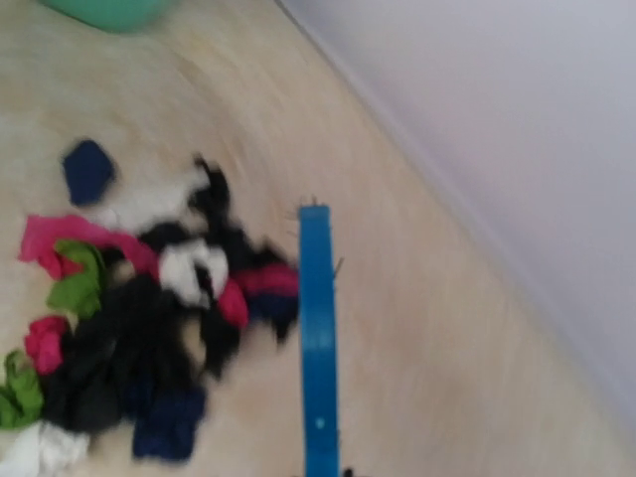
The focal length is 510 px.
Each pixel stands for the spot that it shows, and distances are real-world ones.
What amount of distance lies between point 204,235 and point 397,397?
0.207 metres

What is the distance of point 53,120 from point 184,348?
0.224m

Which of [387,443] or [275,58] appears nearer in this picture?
[387,443]

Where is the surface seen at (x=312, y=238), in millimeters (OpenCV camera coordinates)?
(0, 0, 127)

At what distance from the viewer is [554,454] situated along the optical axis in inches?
17.77

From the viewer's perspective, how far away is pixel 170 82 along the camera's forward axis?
479mm

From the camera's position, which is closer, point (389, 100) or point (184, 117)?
point (184, 117)

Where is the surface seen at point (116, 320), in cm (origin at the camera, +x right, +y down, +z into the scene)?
(-13.0, 5.4, 32.2)

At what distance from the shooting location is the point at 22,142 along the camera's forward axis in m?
0.371

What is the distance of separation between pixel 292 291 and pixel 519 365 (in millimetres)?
266

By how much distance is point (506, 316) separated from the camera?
524 mm

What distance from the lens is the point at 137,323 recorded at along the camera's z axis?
0.327 metres

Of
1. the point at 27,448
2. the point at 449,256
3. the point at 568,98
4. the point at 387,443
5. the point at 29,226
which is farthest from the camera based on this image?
the point at 449,256

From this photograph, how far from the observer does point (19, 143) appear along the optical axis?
369 mm

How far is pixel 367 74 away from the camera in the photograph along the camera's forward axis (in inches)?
24.11

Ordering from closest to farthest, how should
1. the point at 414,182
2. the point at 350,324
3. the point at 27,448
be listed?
the point at 27,448 < the point at 350,324 < the point at 414,182

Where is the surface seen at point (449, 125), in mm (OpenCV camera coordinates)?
(157, -130, 564)

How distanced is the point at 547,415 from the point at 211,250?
373 millimetres

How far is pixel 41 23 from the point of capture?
440 mm

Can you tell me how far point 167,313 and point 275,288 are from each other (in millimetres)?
89

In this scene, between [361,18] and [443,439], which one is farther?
[361,18]

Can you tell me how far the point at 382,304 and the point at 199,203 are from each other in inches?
7.28

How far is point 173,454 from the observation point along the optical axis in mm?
304
